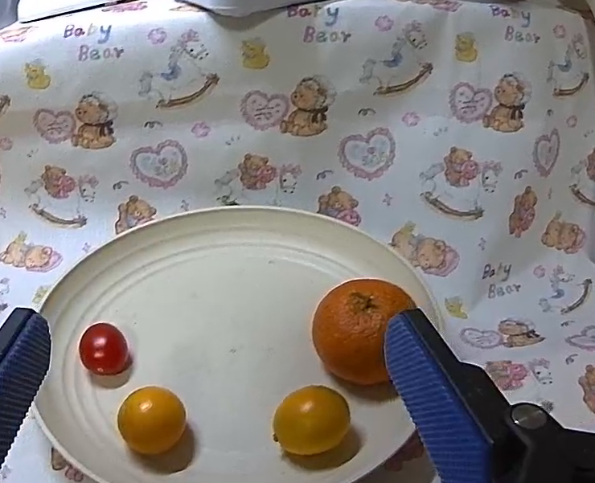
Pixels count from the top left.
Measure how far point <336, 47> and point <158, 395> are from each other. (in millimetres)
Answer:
approximately 208 millimetres
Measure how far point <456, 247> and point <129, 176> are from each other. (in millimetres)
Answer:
approximately 217 millimetres
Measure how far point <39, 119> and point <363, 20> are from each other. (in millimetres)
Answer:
approximately 208 millimetres
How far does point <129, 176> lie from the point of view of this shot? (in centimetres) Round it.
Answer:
approximately 30 centimetres
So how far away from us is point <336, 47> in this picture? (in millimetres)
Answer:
approximately 270 millimetres
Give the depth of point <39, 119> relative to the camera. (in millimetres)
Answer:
approximately 271 millimetres
